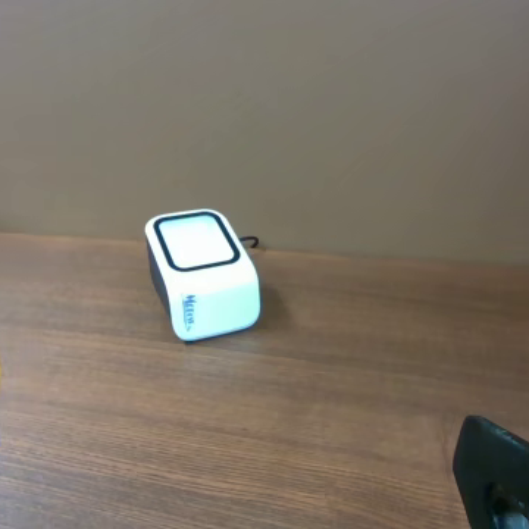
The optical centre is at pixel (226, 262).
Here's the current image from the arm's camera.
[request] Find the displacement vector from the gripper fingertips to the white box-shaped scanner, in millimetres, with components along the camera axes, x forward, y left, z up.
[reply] (350, 21, 28)
